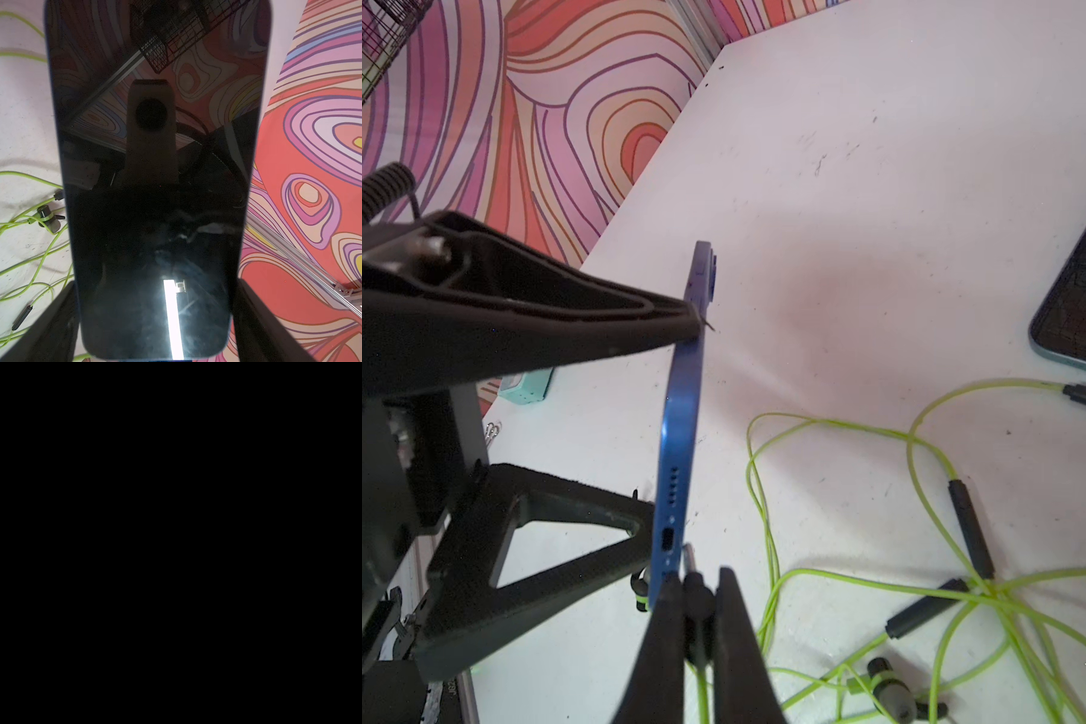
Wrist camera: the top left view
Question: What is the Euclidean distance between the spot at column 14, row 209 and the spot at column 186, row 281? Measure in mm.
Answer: approx. 156mm

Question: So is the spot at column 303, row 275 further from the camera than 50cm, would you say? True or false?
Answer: true

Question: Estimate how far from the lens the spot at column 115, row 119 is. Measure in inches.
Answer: approx. 2.5in

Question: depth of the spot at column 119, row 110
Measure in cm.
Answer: approx. 6.4cm

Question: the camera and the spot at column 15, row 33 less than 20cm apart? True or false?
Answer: true

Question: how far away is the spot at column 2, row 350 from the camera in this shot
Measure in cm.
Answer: approx. 24.3cm

